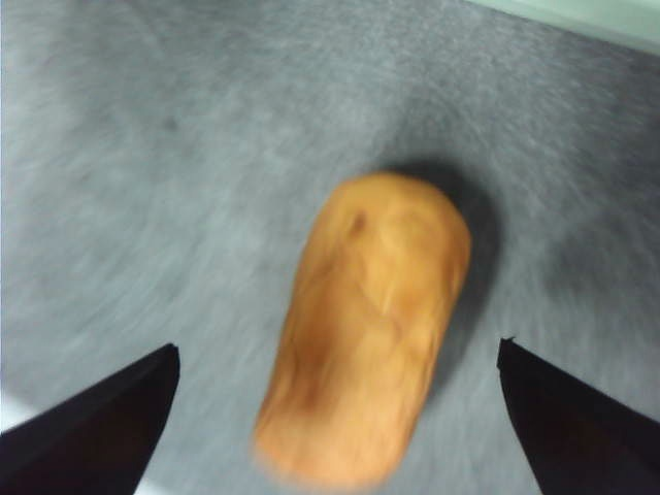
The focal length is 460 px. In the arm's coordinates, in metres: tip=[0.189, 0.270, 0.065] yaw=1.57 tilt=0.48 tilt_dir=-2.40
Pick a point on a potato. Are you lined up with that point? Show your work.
Potato: at (386, 258)
Where the gripper would land: (342, 357)
Error right in the image ≈ 0.011 m
Error up in the image ≈ 0.027 m
Image right, in the arm's axes = (cos(yaw), sin(yaw)) = (cos(1.57), sin(1.57)) = (0.001, 1.000)
Image up, in the arm's axes = (-sin(yaw), cos(yaw)) = (-1.000, 0.001)
Move = error right × image right + error up × image up = 0.011 × (0.001, 1.000) + 0.027 × (-1.000, 0.001) = (-0.027, 0.011) m
Target = tip + move = (0.189, 0.270) + (-0.027, 0.011) = (0.162, 0.281) m
Distance to move = √((-0.027)² + 0.011²) = 0.029 m
Lined up (within 0.02 m)? 0.029 ≥ 0.02, so no
